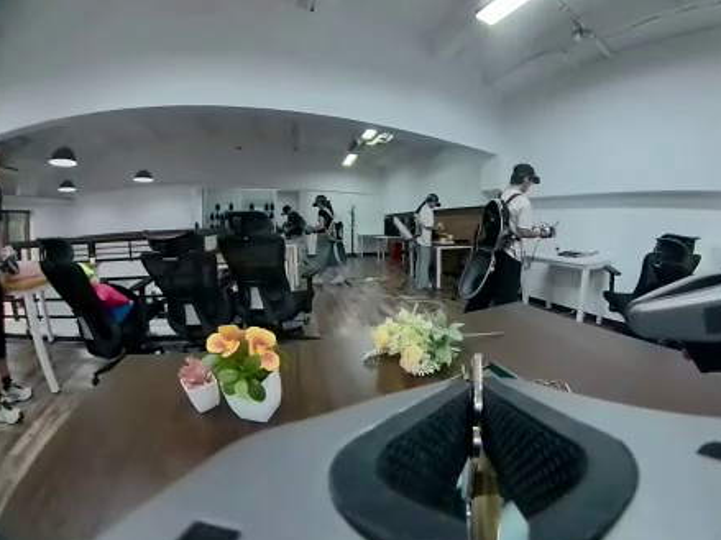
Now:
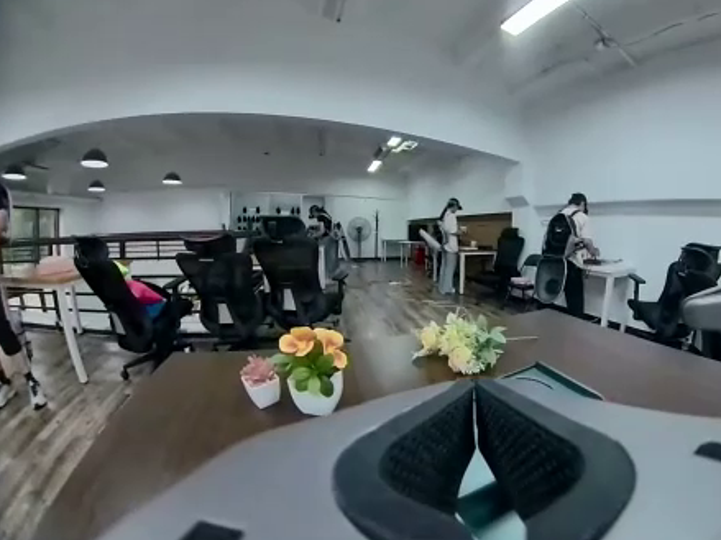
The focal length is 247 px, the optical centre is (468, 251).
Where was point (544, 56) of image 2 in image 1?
[521, 48]
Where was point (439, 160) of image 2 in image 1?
[415, 152]
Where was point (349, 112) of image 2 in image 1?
[319, 103]
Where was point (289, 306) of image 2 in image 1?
[257, 305]
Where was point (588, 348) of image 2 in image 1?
[558, 343]
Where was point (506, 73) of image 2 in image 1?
[482, 64]
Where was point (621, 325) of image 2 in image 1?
[597, 317]
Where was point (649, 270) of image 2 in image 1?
[624, 261]
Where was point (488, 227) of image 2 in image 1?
[465, 220]
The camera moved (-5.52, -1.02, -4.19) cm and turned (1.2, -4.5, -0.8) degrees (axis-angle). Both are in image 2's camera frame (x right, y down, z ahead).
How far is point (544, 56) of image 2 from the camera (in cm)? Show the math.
In image 1: (521, 48)
Lens distortion: too large to triangulate
Depth by eye ≈ 246.4 cm
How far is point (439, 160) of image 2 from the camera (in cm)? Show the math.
In image 1: (415, 152)
Lens distortion: small
Without the rotation = (415, 152) rotated by (-1.2, 4.5, 0.8) degrees = (437, 159)
Shift in x = 437 − 439 = -2 px, too small to triangulate
Depth by eye ≈ 542.7 cm
